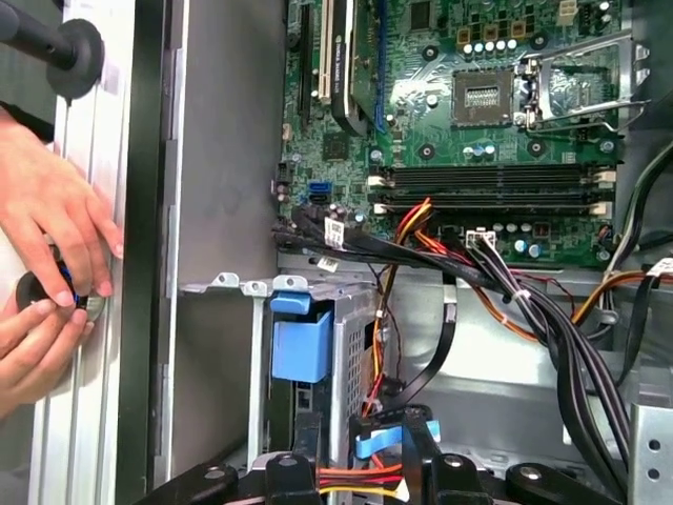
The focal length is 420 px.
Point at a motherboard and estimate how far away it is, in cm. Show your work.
Location: (456, 104)
Opposite edges: (284, 114), (619, 136)
Apparent size = √((619 - 284)² + (136 - 114)²) = 336 px
Real size ≈ 24.4 cm
Distance = focal length · real size / apparent size = 420 · 24.4 / 336 = 30.5 cm
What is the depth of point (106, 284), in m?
0.413
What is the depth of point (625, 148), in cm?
27.8
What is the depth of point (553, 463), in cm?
29.7
